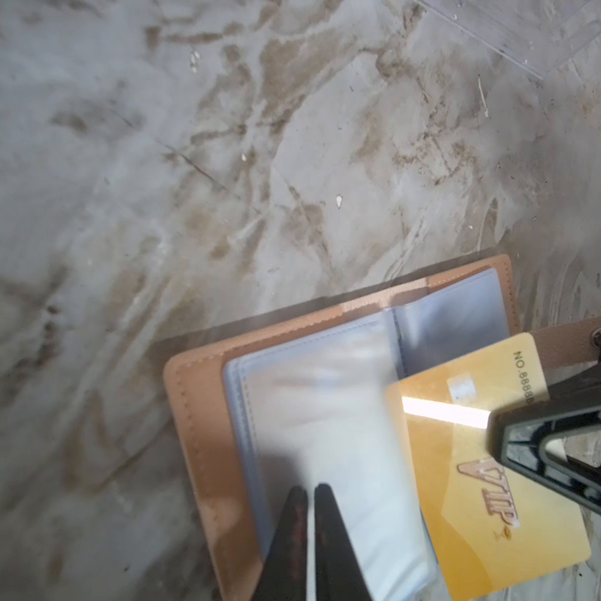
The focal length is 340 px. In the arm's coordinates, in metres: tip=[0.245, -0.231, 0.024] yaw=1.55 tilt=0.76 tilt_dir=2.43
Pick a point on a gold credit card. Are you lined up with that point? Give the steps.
Gold credit card: at (508, 533)
Spot straight below the gripper: (287, 486)
Offset right in the image ≈ 0.075 m
Offset up in the image ≈ -0.021 m
Image right, in the arm's axes = (cos(yaw), sin(yaw)) = (cos(1.55), sin(1.55)) = (0.021, 1.000)
Image up, in the arm's axes = (-sin(yaw), cos(yaw)) = (-1.000, 0.021)
Move = offset right · image right + offset up · image up = 0.075 · (0.021, 1.000) + (-0.021) · (-1.000, 0.021) = (0.023, 0.075) m
New position = tip + move = (0.245, -0.231) + (0.023, 0.075) = (0.268, -0.156) m
Distance to move = √(0.023² + 0.075²) = 0.078 m
Lined up (within 0.02 m)? 0.078 ≥ 0.02, so no
